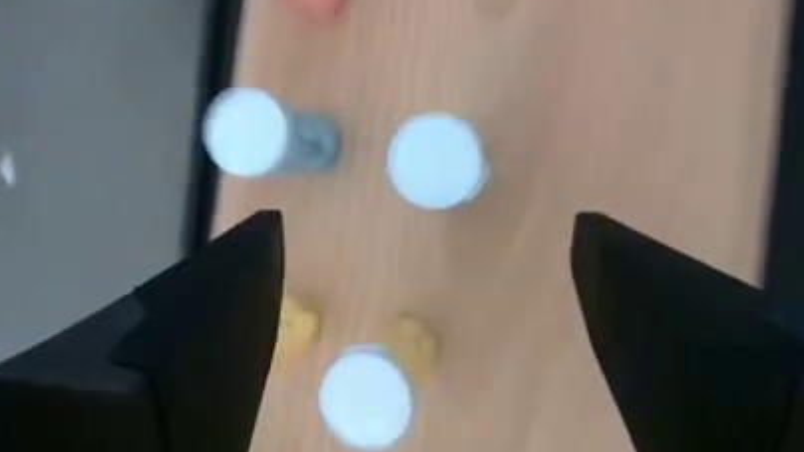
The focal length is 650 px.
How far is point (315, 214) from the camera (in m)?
0.252
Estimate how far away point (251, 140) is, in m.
0.194
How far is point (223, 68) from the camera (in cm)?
29.7
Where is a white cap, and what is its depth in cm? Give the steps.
Location: (363, 395)
Endpoints: (333, 365), (403, 435)
Size in pixels = sqrt((403 - 333)^2 + (435 - 365)^2) = 99 px
True size ≈ 2.7 cm
Depth = focal length * true size / size in pixels = 650 * 2.7 / 99 = 17.7 cm
